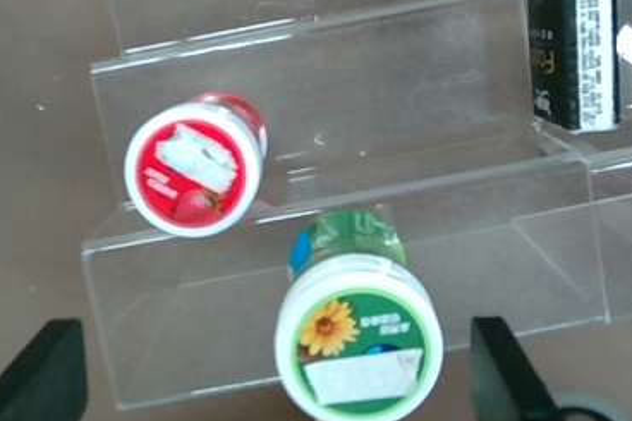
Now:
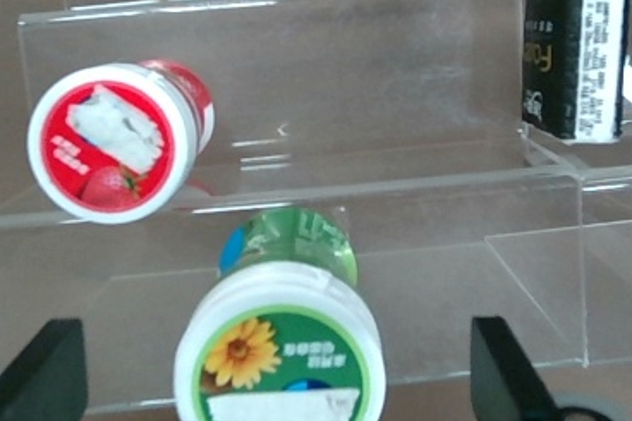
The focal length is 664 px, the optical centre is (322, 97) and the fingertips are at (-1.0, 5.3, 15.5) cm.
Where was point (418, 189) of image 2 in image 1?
[449, 184]
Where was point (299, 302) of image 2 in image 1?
[368, 284]
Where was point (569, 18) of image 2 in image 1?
[565, 27]
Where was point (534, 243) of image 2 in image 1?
[554, 220]
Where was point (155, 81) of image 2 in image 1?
[224, 115]
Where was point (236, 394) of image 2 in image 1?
[326, 360]
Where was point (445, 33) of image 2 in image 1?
[460, 45]
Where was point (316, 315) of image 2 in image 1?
[383, 293]
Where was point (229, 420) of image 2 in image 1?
[322, 381]
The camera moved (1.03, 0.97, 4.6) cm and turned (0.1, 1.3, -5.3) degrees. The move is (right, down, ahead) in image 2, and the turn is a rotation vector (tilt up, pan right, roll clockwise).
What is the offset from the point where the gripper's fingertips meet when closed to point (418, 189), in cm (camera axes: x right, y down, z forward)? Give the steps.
Same point in image 1: (449, 184)
Lens distortion: small
With the camera's turn undone = (449, 184) rotated by (-0.1, -1.3, 5.3) degrees = (425, 195)
Disparity in x = 425 - 418 = 7 px, too small to triangulate
Estimated depth ~ 25.3 cm
Right of the camera = (x - centre x) * depth / focal length = (418 - 322) * 25.3 / 664 = 3.7 cm
Down from the camera = (y - centre y) * depth / focal length = (189 - 97) * 25.3 / 664 = 3.5 cm
From the fingertips = (right, down, depth) - fingertips = (3.7, 3.5, 25.3) - (-1.0, 5.3, 15.5) = (4.7, -1.8, 9.8) cm
Is that point where the fingertips would close? no
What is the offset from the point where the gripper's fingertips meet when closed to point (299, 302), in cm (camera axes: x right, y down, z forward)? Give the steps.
Same point in image 1: (368, 284)
Lens distortion: small
With the camera's turn undone = (368, 284) rotated by (-0.1, -1.3, 5.3) degrees = (335, 288)
Disparity in x = 335 - 299 = 36 px
Pixels from centre = 335 - 322 = 13 px
Depth = (focal length * move right - pixels from centre * move ahead) / disparity = (664 * 1.03 - 13 * 4.6) / 36 = (683.92 - 59.8) / 36 = 624.12 / 36 = 17.3 cm
Right of the camera = (x - centre x) * depth / focal length = (299 - 322) * 17.3 / 664 = -0.6 cm
Down from the camera = (y - centre y) * depth / focal length = (302 - 97) * 17.3 / 664 = 5.3 cm
From the fingertips = (right, down, depth) - fingertips = (-0.6, 5.3, 17.3) - (-1.0, 5.3, 15.5) = (0.4, 0.0, 1.8) cm
Is that point where the fingertips would close? no
